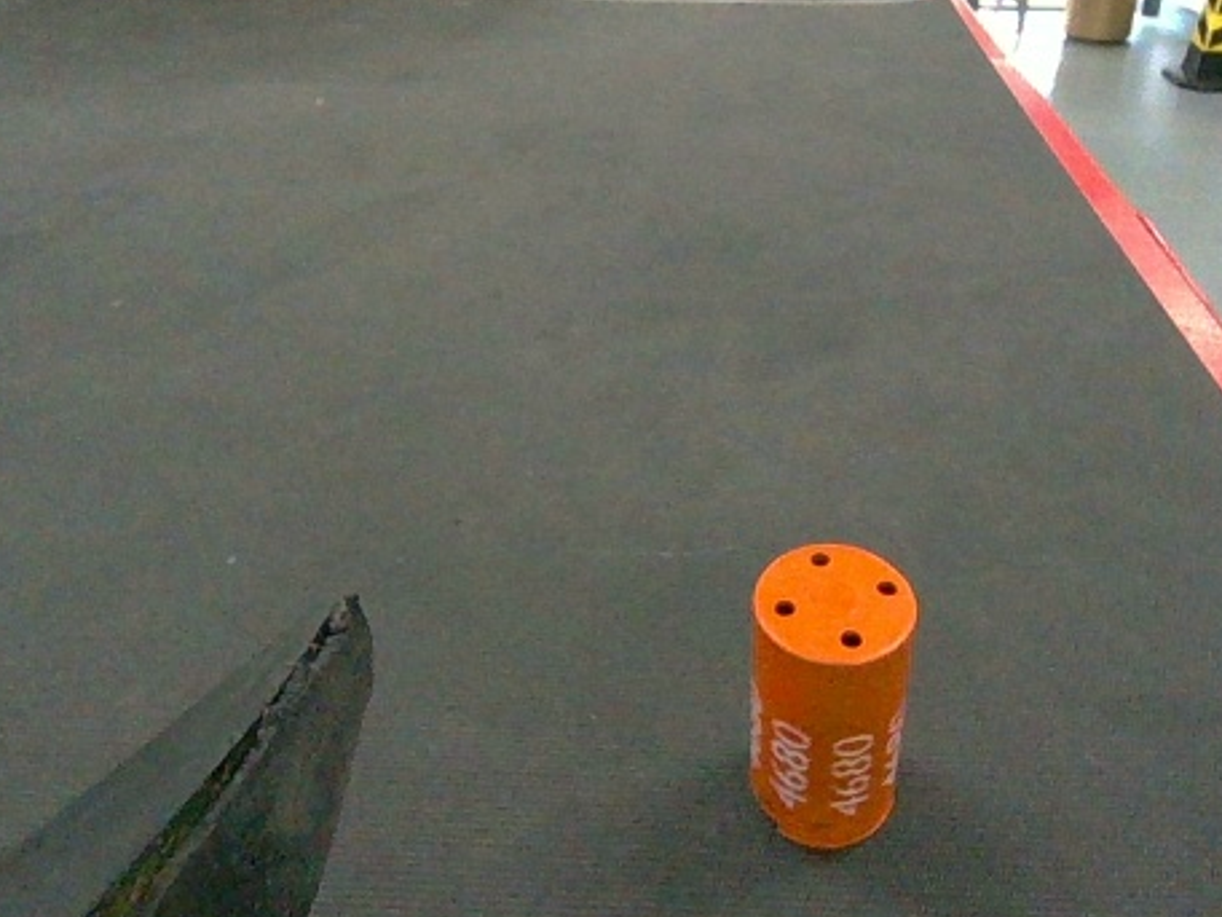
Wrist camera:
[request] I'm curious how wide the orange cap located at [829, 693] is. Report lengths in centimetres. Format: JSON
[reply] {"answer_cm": 4.1}
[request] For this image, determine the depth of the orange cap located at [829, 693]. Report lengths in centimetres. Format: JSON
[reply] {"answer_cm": 27.5}
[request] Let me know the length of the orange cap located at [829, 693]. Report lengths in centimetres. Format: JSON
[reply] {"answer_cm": 8.8}
